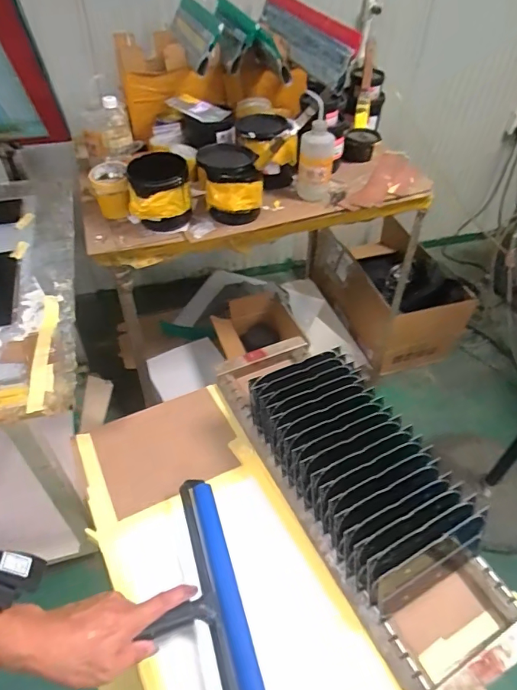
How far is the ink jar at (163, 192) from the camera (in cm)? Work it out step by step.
Edge pixels: (160, 151), (160, 232)
Physical span ≈ 17.1 cm
Apparent span = 232 − 151 = 81 px
Focal length ≈ 460 px
Distance = focal length × physical span ÷ apparent span = 460 × 17.1 ÷ 81 = 97.1 cm
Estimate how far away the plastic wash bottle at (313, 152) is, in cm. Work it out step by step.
Edge pixels: (318, 95), (307, 201)
Physical span ≈ 23.8 cm
Apparent span = √((318 − 307)² + (201 − 95)²) = 107 px
Distance = focal length × physical span ÷ apparent span = 460 × 23.8 ÷ 107 = 102.3 cm
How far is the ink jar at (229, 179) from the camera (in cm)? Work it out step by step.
Edge pixels: (230, 143), (231, 226)
Physical span ≈ 17.7 cm
Apparent span = √((231 − 230)² + (226 − 143)²) = 83 px
Distance = focal length × physical span ÷ apparent span = 460 × 17.7 ÷ 83 = 98.1 cm
